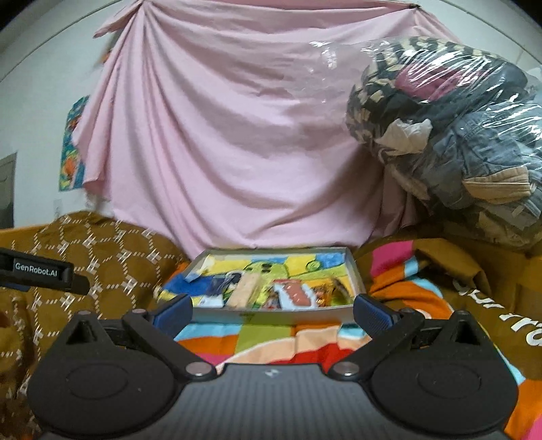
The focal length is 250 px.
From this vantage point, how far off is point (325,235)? ~59.7 centimetres.
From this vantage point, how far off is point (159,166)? ~59.8 centimetres.
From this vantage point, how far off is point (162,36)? ~57.1 centimetres.
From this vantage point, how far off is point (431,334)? ~7.4 centimetres.
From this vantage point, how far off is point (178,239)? ~60.4 centimetres.
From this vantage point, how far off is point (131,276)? ~43.1 centimetres.
